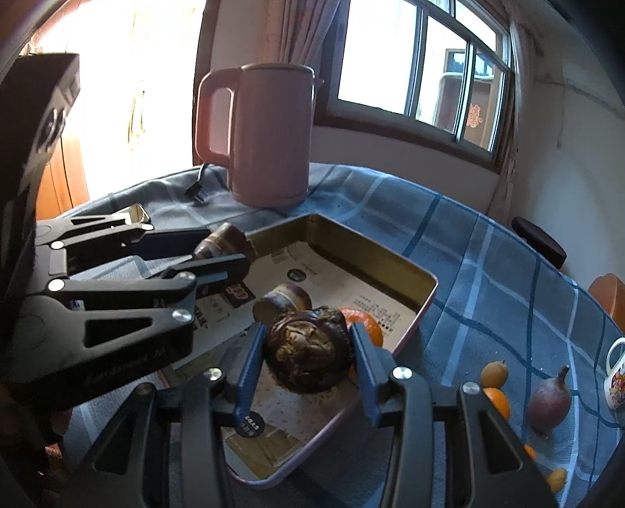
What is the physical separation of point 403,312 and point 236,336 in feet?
0.473

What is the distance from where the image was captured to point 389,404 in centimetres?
6.4

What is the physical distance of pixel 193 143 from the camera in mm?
886

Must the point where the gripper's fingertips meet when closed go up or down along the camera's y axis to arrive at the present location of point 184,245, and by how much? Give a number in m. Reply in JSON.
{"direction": "up", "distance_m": 0.050}

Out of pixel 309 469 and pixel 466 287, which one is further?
pixel 466 287

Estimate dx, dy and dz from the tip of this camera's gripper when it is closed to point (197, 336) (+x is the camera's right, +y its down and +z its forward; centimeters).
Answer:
(-8.1, 1.5, 3.1)

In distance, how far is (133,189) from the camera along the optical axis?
31.7cm

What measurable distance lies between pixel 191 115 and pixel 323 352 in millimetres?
1120

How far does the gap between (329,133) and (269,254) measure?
101.7cm

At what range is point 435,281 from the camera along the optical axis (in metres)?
0.173

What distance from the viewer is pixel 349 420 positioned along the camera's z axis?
0.412 feet

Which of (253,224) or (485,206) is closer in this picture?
(253,224)

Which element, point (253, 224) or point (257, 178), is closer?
point (253, 224)

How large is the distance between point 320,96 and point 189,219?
95.2 centimetres

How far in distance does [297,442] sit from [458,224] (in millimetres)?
349

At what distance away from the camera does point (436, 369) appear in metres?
0.157

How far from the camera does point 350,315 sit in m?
0.150

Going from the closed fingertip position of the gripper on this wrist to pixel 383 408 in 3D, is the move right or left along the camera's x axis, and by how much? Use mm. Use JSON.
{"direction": "right", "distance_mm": 23}

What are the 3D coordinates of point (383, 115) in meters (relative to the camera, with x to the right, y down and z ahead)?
(0.432, -0.840, 1.076)

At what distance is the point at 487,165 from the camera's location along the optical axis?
1.447m

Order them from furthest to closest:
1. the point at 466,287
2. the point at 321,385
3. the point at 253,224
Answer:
the point at 253,224, the point at 466,287, the point at 321,385

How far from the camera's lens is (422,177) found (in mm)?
1346

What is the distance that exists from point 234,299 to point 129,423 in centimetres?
14.9

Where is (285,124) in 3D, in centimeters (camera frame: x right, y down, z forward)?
(-2.8, -20.6, 29.9)

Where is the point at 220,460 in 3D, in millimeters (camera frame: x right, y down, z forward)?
(-21, 48, 43)

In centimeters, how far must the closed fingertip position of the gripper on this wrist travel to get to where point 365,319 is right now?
4.3

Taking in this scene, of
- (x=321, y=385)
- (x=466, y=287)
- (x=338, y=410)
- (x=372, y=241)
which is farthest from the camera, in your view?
(x=466, y=287)
